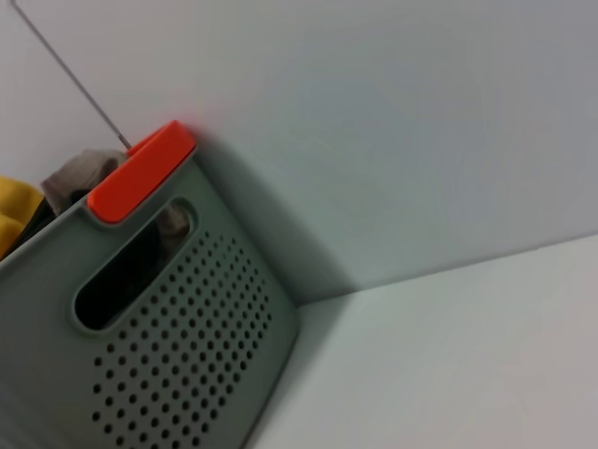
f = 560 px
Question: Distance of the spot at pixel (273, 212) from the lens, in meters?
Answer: 0.437 m

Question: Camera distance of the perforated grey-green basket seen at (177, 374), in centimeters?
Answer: 35.1 cm

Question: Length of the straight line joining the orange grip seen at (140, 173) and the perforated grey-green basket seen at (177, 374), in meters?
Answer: 0.128 m

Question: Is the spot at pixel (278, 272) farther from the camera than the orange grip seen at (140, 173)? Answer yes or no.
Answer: yes

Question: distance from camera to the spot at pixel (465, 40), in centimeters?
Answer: 28.8 cm

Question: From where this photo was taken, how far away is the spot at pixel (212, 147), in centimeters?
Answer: 42.1 cm

